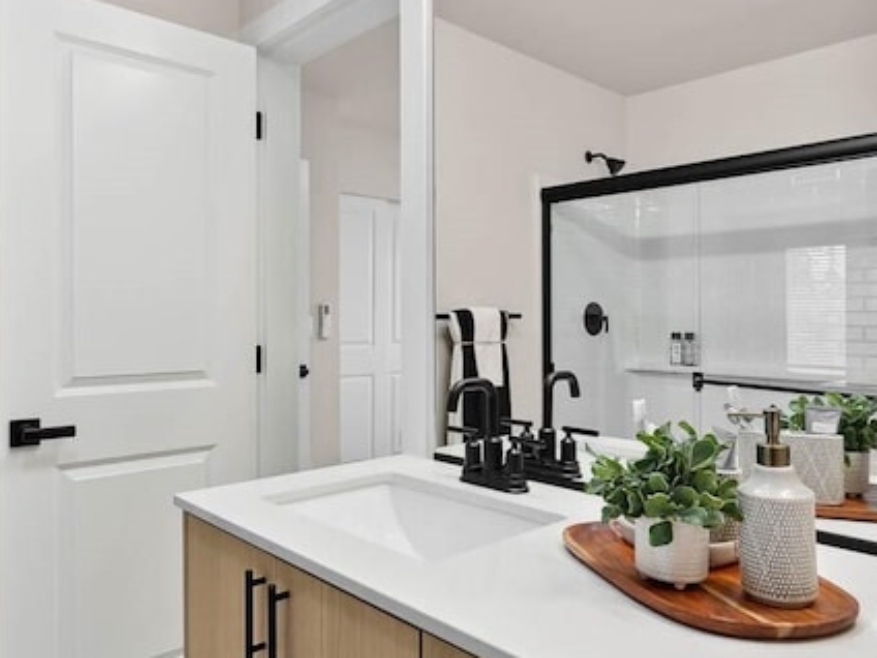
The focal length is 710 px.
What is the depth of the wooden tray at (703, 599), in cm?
76.2
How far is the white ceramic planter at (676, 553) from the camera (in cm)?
81.7
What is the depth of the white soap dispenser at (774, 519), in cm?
77.3
